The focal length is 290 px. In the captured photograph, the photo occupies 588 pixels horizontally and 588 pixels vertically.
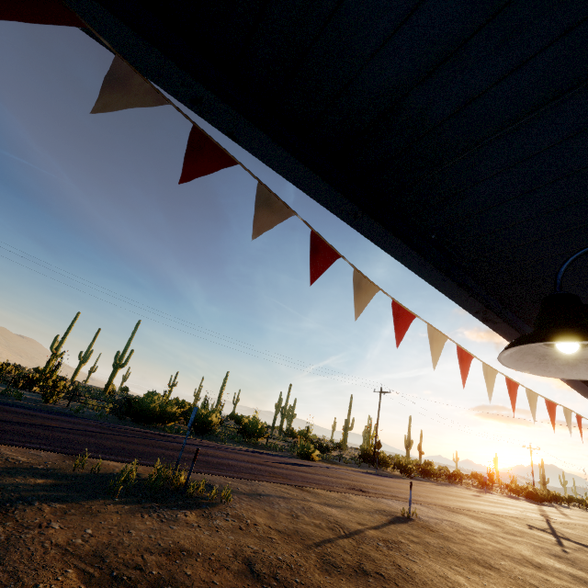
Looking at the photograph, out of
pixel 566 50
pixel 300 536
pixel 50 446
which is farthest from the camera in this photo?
pixel 50 446

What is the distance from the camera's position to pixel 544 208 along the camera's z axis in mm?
2500

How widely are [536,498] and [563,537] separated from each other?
3731 centimetres

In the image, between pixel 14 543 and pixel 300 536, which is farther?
pixel 300 536

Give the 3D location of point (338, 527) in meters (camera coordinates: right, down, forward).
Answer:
(1.10, 5.76, 7.24)

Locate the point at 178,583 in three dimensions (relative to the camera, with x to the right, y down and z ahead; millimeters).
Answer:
(-1399, 3518, 3568)

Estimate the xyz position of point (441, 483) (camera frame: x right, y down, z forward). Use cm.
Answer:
(1598, 2056, 3186)

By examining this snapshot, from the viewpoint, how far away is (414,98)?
6.52ft

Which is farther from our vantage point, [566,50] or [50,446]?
[50,446]

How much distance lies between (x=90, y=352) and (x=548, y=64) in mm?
65487

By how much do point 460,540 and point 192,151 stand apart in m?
12.7

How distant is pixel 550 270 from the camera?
3164 millimetres

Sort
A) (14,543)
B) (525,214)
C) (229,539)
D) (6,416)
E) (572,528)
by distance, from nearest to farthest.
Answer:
(525,214) → (14,543) → (229,539) → (6,416) → (572,528)

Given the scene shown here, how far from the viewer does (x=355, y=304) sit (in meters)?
2.33

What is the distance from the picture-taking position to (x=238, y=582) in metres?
3.97

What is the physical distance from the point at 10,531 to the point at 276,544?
3.99m

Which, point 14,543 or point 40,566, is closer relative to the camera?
point 40,566

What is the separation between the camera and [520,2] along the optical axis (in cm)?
148

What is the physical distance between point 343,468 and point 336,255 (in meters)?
23.7

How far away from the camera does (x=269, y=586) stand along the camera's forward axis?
407 centimetres

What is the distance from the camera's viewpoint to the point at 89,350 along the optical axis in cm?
5412

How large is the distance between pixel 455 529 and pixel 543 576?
9.73ft

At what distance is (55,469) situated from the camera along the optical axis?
6238mm
